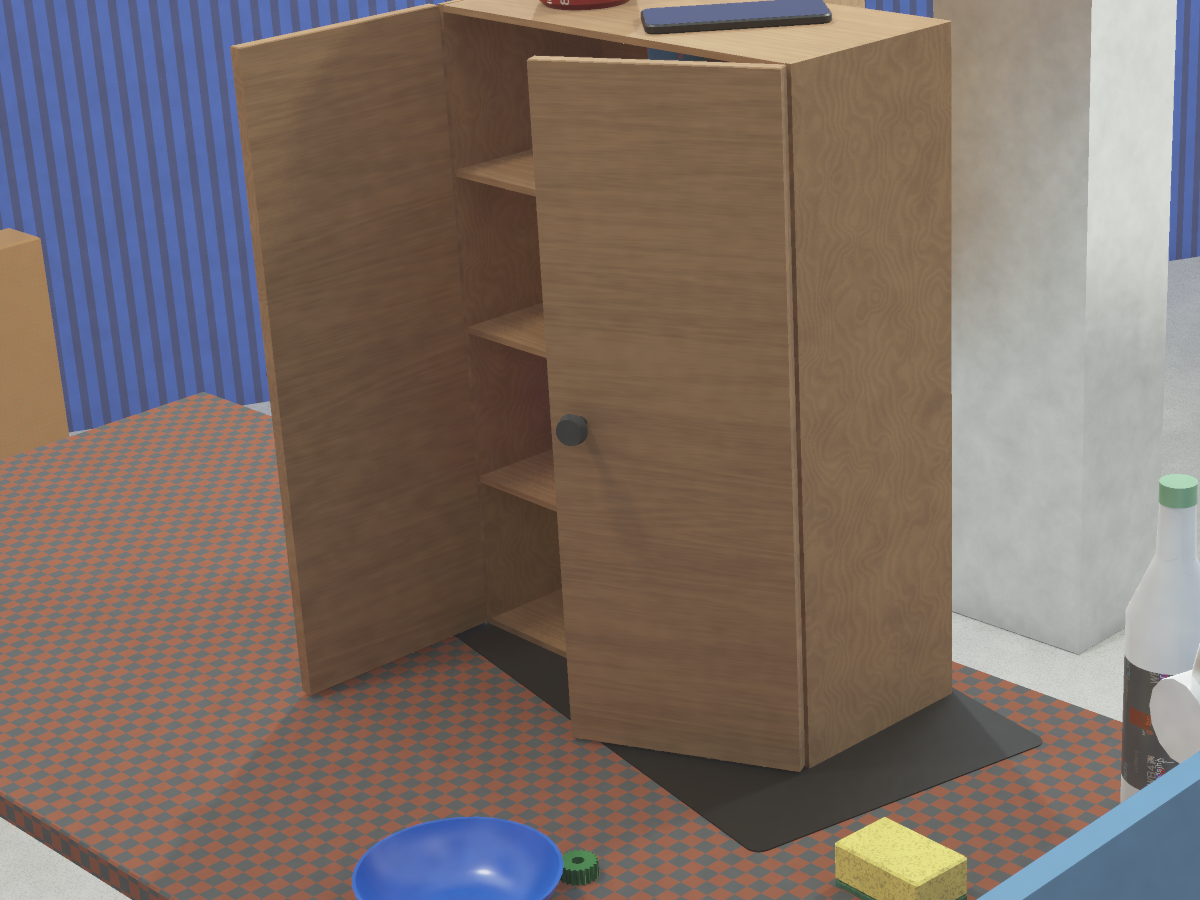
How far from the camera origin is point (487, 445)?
7.685ft

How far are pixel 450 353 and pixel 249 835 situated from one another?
511mm

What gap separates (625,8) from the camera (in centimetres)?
211.3

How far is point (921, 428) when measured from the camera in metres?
2.087

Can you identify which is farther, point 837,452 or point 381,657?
point 381,657

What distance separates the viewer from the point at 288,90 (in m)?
2.090

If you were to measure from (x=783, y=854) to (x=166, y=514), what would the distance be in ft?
3.371

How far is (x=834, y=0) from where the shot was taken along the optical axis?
14.314 feet

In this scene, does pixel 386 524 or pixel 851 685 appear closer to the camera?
pixel 851 685

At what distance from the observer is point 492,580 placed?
239.0 cm

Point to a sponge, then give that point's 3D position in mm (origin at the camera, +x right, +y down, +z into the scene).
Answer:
(898, 865), at (233, 324, 1866)

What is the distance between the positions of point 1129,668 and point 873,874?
0.270m

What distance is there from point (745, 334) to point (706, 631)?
10.97 inches

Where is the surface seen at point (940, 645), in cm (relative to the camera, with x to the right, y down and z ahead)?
(31.1, 17.8, 218.2)

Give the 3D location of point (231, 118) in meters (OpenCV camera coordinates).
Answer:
(-0.818, -0.736, 5.310)

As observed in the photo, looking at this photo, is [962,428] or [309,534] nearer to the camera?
[309,534]

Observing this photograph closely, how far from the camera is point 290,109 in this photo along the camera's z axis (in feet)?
6.878

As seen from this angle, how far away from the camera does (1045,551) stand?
410.9 centimetres
